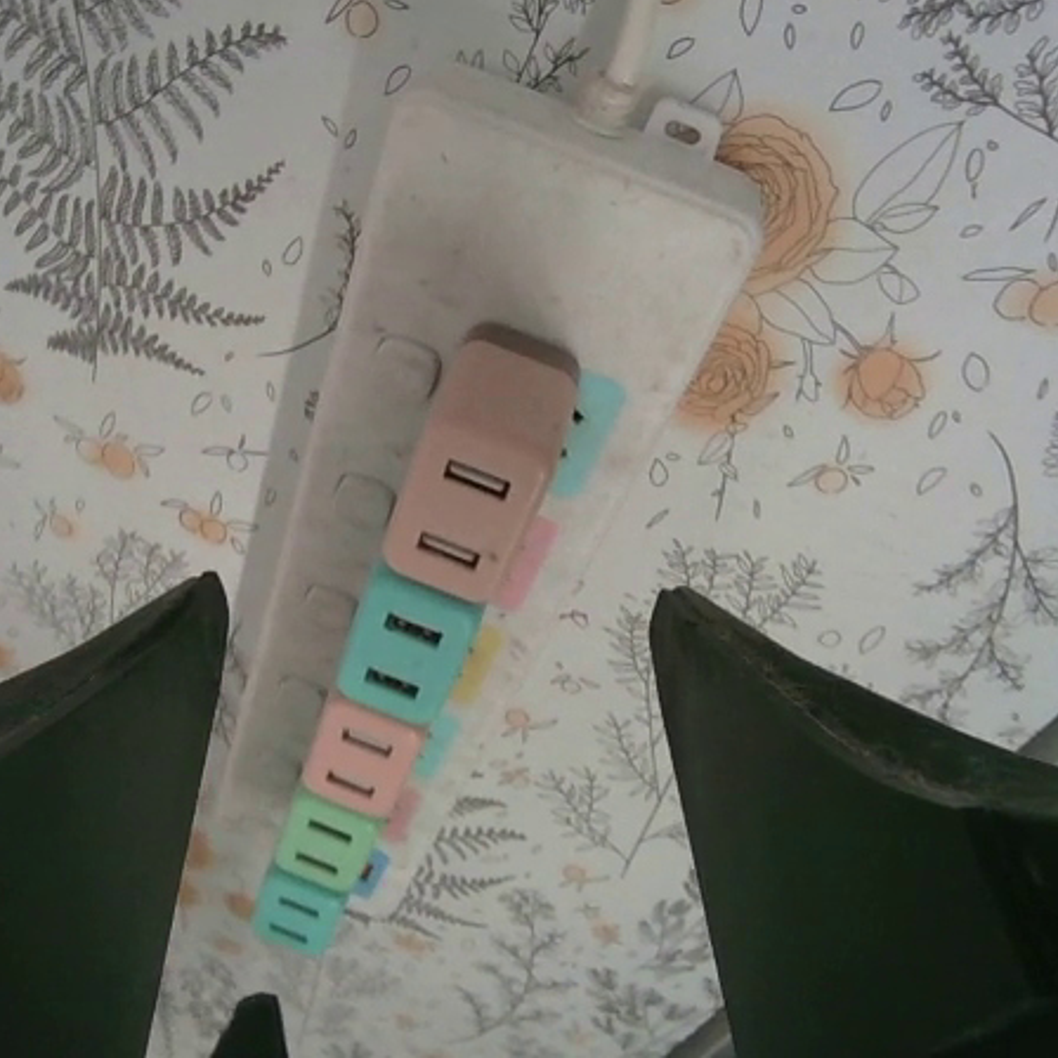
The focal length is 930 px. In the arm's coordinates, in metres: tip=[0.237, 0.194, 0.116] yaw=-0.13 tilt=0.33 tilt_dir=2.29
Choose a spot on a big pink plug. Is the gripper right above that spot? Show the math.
Big pink plug: at (478, 478)
Where the gripper would land: (481, 493)
Error right in the image ≈ -0.001 m
Error up in the image ≈ 0.002 m
Image right, in the arm's axes = (cos(yaw), sin(yaw)) = (cos(-0.13), sin(-0.13)) = (0.992, -0.130)
Image up, in the arm's axes = (-sin(yaw), cos(yaw)) = (0.130, 0.992)
Move = error right × image right + error up × image up = -0.001 × (0.992, -0.130) + 0.002 × (0.130, 0.992) = (-0.001, 0.002) m
Goal = tip + move = (0.237, 0.194) + (-0.001, 0.002) = (0.236, 0.196) m
Length of the move = √((-0.001)² + 0.002²) = 0.002 m
Lined up (within 0.02 m)? 0.002 < 0.02, so yes
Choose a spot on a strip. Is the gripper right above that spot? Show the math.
Strip: at (395, 232)
Where the gripper would land: (481, 493)
Error right in the image ≈ -0.029 m
Error up in the image ≈ 0.030 m
Image right, in the arm's axes = (cos(yaw), sin(yaw)) = (cos(-0.13), sin(-0.13)) = (0.992, -0.130)
Image up, in the arm's axes = (-sin(yaw), cos(yaw)) = (0.130, 0.992)
Move = error right × image right + error up × image up = -0.029 × (0.992, -0.130) + 0.030 × (0.130, 0.992) = (-0.025, 0.034) m
Goal = tip + move = (0.237, 0.194) + (-0.025, 0.034) = (0.212, 0.228) m
Length of the move = √((-0.025)² + 0.034²) = 0.042 m
Lined up (within 0.02 m)? 0.042 ≥ 0.02, so no
